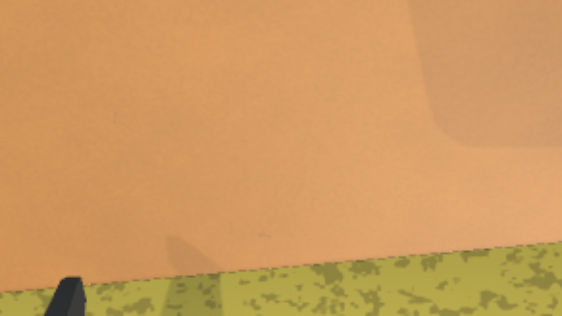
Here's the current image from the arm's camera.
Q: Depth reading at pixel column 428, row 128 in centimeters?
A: Maybe 12.8 cm.
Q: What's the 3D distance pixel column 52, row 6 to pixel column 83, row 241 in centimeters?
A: ~4.6 cm
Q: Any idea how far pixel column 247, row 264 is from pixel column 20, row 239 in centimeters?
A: 3.9 cm
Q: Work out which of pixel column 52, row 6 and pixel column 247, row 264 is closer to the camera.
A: Pixel column 52, row 6 is in front.
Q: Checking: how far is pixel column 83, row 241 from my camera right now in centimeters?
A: Pixel column 83, row 241 sits about 14.5 cm away.
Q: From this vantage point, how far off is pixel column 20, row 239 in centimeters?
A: About 14.5 cm.
